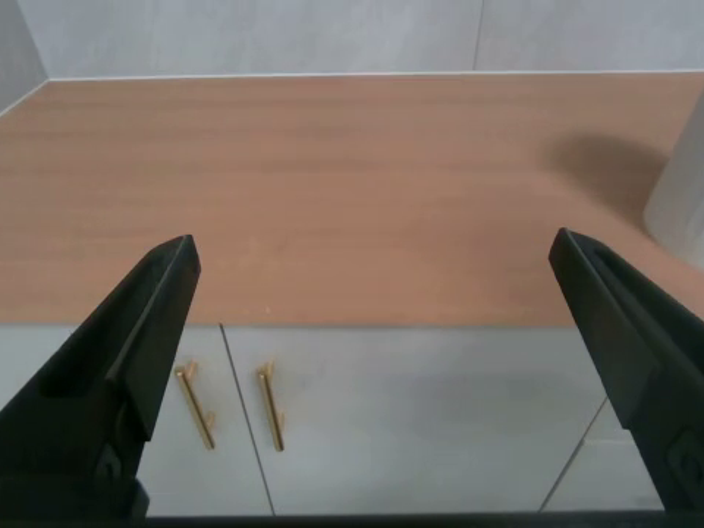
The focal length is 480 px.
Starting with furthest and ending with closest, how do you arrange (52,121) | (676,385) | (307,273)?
(52,121) > (307,273) > (676,385)

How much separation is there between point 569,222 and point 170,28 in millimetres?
709

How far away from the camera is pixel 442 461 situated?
59.0 cm

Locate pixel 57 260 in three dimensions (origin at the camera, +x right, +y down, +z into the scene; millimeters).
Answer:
(-286, -4, 450)

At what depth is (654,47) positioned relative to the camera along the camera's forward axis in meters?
0.822

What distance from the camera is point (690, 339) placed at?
8.8 centimetres

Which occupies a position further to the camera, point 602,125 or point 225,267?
point 602,125

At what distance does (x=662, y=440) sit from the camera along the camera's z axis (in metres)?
0.085

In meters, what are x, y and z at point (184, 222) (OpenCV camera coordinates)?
(-0.178, -0.045, 0.498)

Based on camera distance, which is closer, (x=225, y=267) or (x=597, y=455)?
(x=225, y=267)

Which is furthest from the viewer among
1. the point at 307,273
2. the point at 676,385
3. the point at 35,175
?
the point at 35,175

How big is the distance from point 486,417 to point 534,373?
8.9 centimetres

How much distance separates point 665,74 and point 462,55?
14.56 inches

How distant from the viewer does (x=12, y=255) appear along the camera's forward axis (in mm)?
456

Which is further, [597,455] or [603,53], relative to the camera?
[603,53]

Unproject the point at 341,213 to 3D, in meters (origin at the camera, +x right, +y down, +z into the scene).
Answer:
(-0.012, -0.055, 0.508)

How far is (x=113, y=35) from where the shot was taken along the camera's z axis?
80.2cm

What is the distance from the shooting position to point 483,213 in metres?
0.507

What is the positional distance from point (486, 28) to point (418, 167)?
1.259ft

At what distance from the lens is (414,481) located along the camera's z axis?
63.2 cm

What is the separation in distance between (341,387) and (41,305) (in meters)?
0.282

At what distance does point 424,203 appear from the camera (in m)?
0.522

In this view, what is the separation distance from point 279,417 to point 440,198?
0.978 feet
